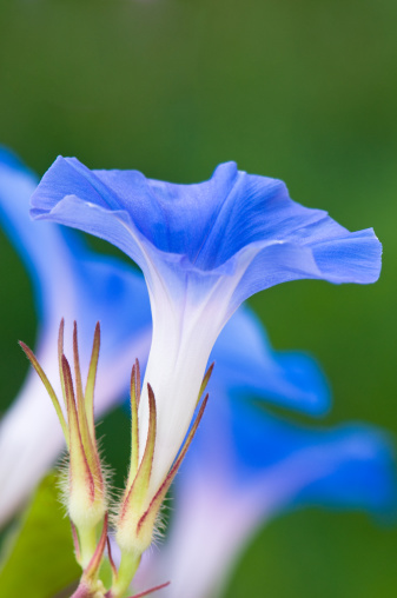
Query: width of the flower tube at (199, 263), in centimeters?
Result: about 3.5 cm
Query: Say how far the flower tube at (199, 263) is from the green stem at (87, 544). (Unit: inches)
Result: about 1.2 in
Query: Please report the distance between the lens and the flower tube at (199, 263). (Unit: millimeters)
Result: about 141 mm
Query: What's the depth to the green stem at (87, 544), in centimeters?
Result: about 13.6 cm
